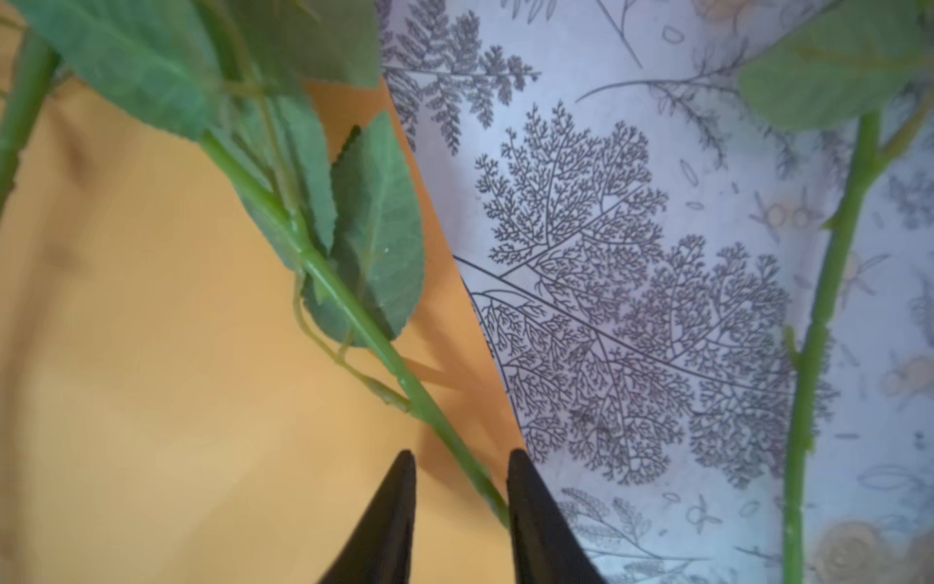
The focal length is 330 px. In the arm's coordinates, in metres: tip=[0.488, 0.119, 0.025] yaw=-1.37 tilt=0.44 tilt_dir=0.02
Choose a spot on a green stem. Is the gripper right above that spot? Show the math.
Green stem: at (426, 410)
Spot straight below the gripper: (456, 460)
Error right in the image ≈ -0.009 m
Error up in the image ≈ 0.017 m
Image right, in the arm's axes = (cos(yaw), sin(yaw)) = (cos(-1.37), sin(-1.37)) = (0.199, -0.980)
Image up, in the arm's axes = (-sin(yaw), cos(yaw)) = (0.980, 0.199)
Move = error right × image right + error up × image up = -0.009 × (0.199, -0.980) + 0.017 × (0.980, 0.199) = (0.015, 0.012) m
Goal = tip + move = (0.488, 0.119) + (0.015, 0.012) = (0.503, 0.131) m
Length of the move = √(0.015² + 0.012²) = 0.019 m
Lined up (within 0.02 m)? 0.019 < 0.02, so yes
